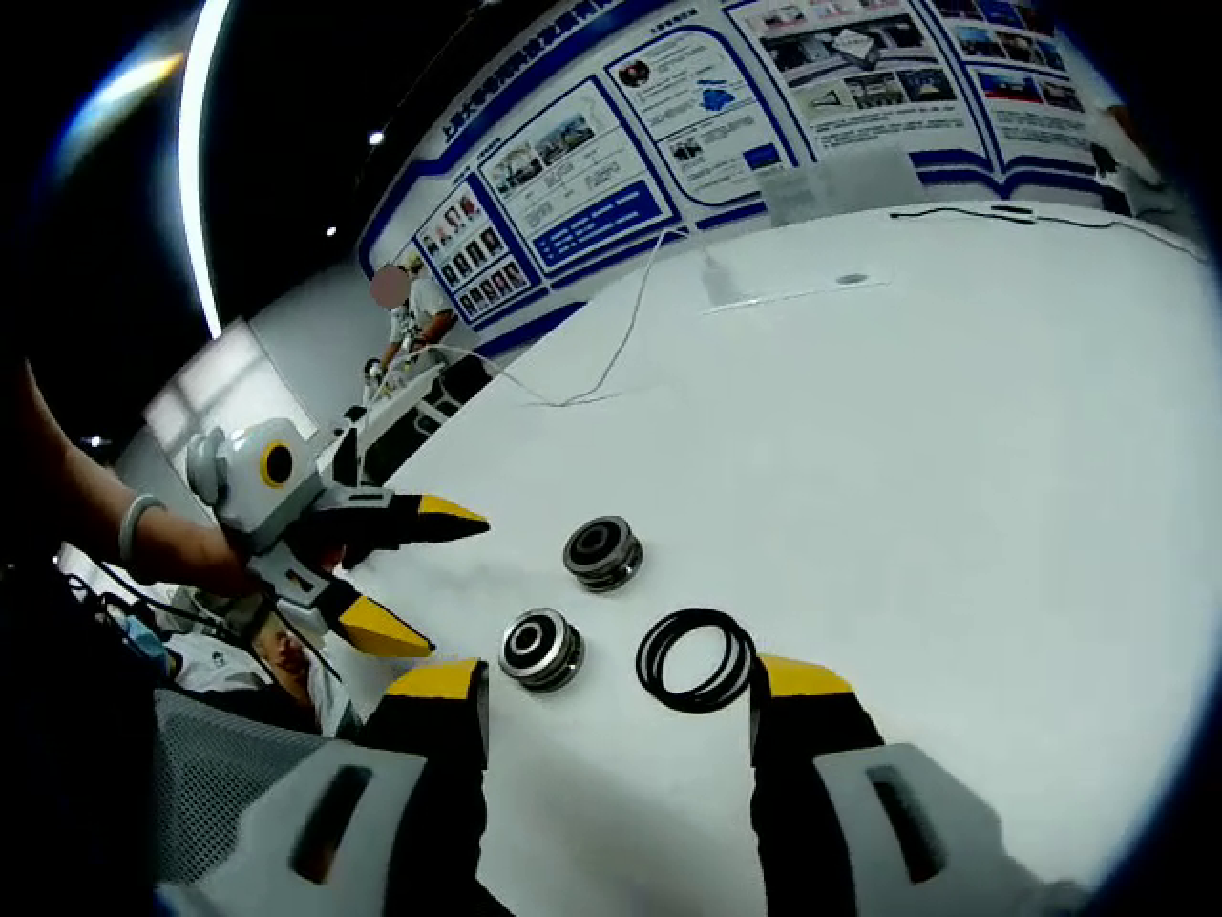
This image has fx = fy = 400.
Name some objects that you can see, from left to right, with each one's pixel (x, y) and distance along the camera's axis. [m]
blue white wall poster: [472, 260], 2.830 m
metal bearing: [541, 650], 0.173 m
blue white wall poster: [573, 182], 2.011 m
metal bearing: [604, 553], 0.210 m
black cable: [730, 681], 0.140 m

